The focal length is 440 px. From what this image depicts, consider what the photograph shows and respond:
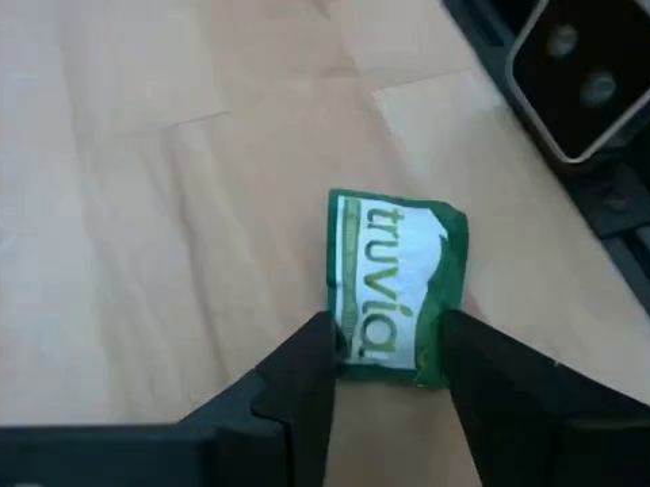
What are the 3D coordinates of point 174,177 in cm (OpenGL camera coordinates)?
(-4.8, 2.1, -14.3)

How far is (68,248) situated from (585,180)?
6.52 inches

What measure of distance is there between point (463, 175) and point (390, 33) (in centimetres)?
7.4

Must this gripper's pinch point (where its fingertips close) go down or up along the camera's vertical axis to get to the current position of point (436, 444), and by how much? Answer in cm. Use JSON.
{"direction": "down", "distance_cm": 3.0}

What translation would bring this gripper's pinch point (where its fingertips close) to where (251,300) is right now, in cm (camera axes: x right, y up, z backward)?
(-3.6, 0.4, -1.6)

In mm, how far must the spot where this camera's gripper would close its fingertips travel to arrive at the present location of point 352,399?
22

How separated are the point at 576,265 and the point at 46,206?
0.164 metres

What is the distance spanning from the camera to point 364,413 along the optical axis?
111 millimetres

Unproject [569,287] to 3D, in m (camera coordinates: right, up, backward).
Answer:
(0.074, -0.013, -0.129)

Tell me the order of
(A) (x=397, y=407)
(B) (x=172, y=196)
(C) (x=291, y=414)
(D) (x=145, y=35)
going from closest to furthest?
(C) (x=291, y=414) < (A) (x=397, y=407) < (B) (x=172, y=196) < (D) (x=145, y=35)

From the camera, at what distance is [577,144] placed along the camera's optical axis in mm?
134

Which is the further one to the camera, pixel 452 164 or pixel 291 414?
pixel 452 164

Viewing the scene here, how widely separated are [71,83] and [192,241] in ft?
0.270

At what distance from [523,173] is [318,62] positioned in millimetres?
87

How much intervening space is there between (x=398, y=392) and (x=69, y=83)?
15.5 cm

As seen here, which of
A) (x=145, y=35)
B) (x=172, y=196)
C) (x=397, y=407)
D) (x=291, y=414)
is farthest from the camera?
(x=145, y=35)

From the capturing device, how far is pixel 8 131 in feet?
0.491

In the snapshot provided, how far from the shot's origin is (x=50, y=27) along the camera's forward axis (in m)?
0.174

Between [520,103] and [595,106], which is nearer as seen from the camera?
[595,106]

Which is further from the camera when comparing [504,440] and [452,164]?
[452,164]

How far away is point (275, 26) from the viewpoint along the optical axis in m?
0.178

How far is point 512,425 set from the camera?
69 mm

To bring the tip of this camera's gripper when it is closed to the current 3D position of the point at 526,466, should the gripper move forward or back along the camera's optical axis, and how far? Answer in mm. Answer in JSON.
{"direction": "back", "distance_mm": 44}

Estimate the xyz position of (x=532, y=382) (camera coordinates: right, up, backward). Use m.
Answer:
(0.033, -0.022, -0.067)

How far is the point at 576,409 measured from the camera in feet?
0.190

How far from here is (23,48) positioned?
169 mm

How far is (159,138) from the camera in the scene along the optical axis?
0.150 meters
